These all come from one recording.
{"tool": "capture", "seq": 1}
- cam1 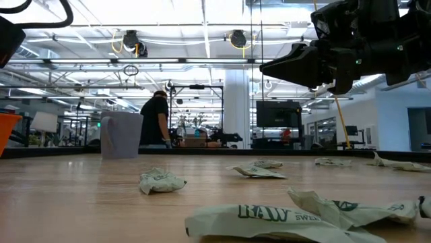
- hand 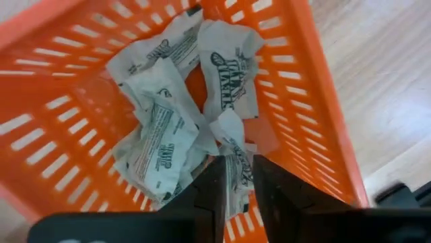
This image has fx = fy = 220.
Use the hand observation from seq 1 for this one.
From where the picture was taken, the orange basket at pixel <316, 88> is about 0.07 metres away.
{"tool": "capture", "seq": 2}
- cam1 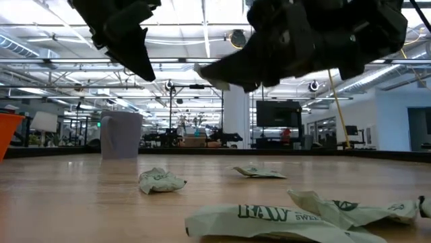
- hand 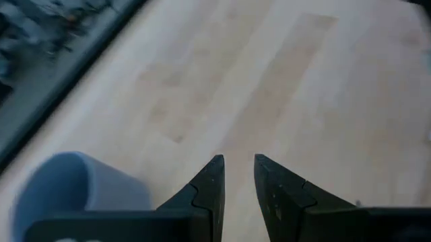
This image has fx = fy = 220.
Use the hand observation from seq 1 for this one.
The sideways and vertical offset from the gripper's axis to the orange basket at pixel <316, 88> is 0.02 metres right and 0.04 metres up.
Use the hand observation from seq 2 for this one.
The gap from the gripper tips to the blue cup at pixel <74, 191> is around 0.21 metres.
